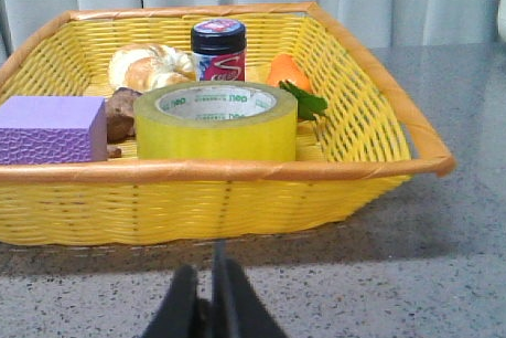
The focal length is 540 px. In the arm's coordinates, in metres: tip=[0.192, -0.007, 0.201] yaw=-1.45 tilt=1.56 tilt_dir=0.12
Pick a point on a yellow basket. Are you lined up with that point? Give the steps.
Yellow basket: at (160, 196)
Spot straight below the gripper: below the picture
Error right in the picture ≈ -0.028 m
Error up in the picture ≈ 0.145 m
Picture right, in the arm's axes = (cos(yaw), sin(yaw)) = (cos(-1.45), sin(-1.45)) = (0.121, -0.993)
Picture up, in the arm's axes = (-sin(yaw), cos(yaw)) = (0.993, 0.121)
Move = error right · picture right + error up · picture up = -0.028 · (0.121, -0.993) + 0.145 · (0.993, 0.121) = (0.141, 0.045) m
Target = tip + move = (0.192, -0.007) + (0.141, 0.045) = (0.333, 0.038) m
Length of the move = √(0.141² + 0.045²) = 0.148 m
Lined up (within 0.02 m)? 0.148 ≥ 0.02, so no
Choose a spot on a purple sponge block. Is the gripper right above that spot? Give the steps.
Purple sponge block: at (43, 130)
Spot straight below the gripper: below the picture
Error right in the picture ≈ -0.092 m
Error up in the picture ≈ 0.185 m
Picture right, in the arm's axes = (cos(yaw), sin(yaw)) = (cos(-1.45), sin(-1.45)) = (0.121, -0.993)
Picture up, in the arm's axes = (-sin(yaw), cos(yaw)) = (0.993, 0.121)
Move = error right · picture right + error up · picture up = -0.092 · (0.121, -0.993) + 0.185 · (0.993, 0.121) = (0.173, 0.114) m
Target = tip + move = (0.192, -0.007) + (0.173, 0.114) = (0.365, 0.107) m
Length of the move = √(0.173² + 0.114²) = 0.207 m
Lined up (within 0.02 m)? 0.207 ≥ 0.02, so no
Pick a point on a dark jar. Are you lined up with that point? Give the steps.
Dark jar: at (216, 51)
Spot straight below the gripper: below the picture
Error right in the picture ≈ 0.008 m
Error up in the picture ≈ 0.355 m
Picture right, in the arm's axes = (cos(yaw), sin(yaw)) = (cos(-1.45), sin(-1.45)) = (0.121, -0.993)
Picture up, in the arm's axes = (-sin(yaw), cos(yaw)) = (0.993, 0.121)
Move = error right · picture right + error up · picture up = 0.008 · (0.121, -0.993) + 0.355 · (0.993, 0.121) = (0.353, 0.035) m
Target = tip + move = (0.192, -0.007) + (0.353, 0.035) = (0.545, 0.028) m
Length of the move = √(0.353² + 0.035²) = 0.355 m
Lined up (within 0.02 m)? 0.355 ≥ 0.02, so no
